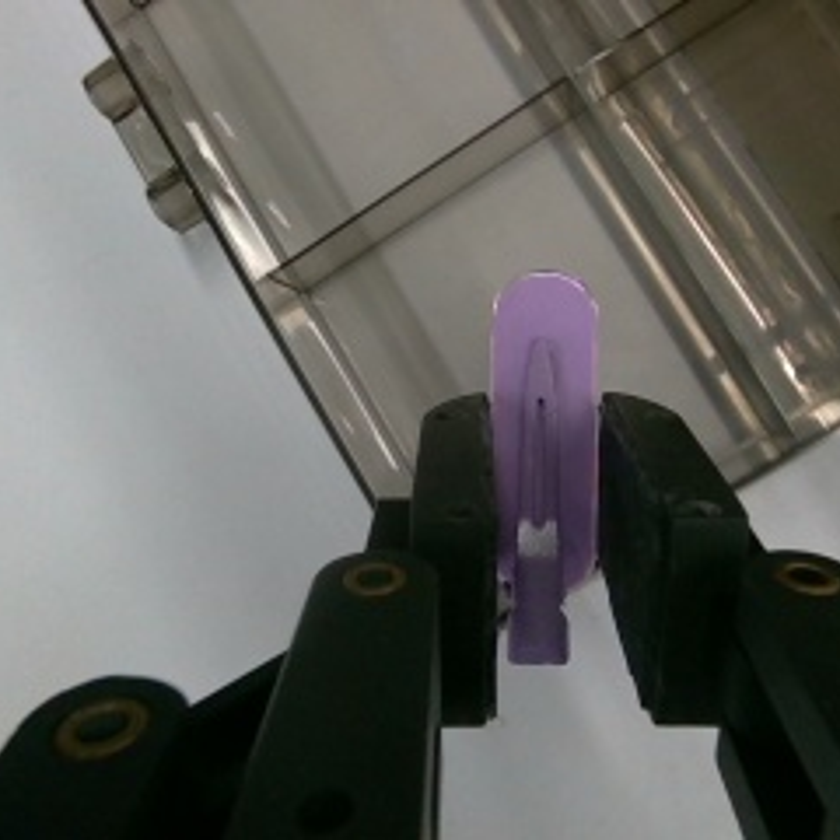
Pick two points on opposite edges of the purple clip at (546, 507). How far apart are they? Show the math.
Physical size ≈ 4.5 cm
Edges: (546, 274), (546, 663)
Apparent size = 663 - 274 = 389 px
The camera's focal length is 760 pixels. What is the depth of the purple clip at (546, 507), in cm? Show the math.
Depth = focal length × physical size / apparent size = 760 × 4.5 / 389 = 8.8 cm
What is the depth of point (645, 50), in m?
0.146
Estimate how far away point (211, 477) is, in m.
0.157
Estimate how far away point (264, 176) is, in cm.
15.6
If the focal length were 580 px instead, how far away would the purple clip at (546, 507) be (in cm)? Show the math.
Depth = focal length × physical size / apparent size = 580 × 4.5 / 389 = 6.7 cm
